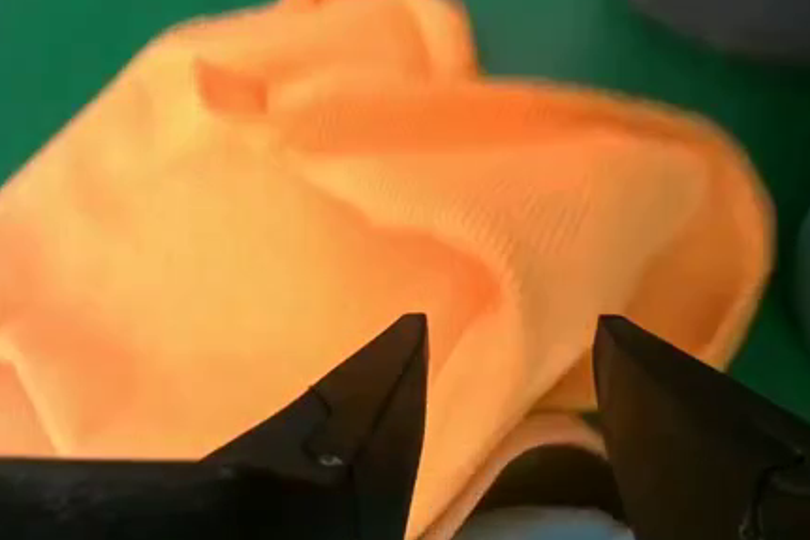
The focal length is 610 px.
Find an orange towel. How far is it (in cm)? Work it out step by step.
Location: (305, 185)
Opposite edges: (7, 183), (745, 325)
Apparent size = √((745 - 7)² + (325 - 183)²) = 752 px
True size ≈ 24.6 cm
Distance from the camera = focal length × true size / apparent size = 610 × 24.6 / 752 = 20.0 cm
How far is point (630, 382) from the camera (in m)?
0.085
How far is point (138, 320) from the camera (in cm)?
20.3
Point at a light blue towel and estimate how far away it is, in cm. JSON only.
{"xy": [521, 539], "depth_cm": 17.5}
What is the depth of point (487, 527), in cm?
17.9
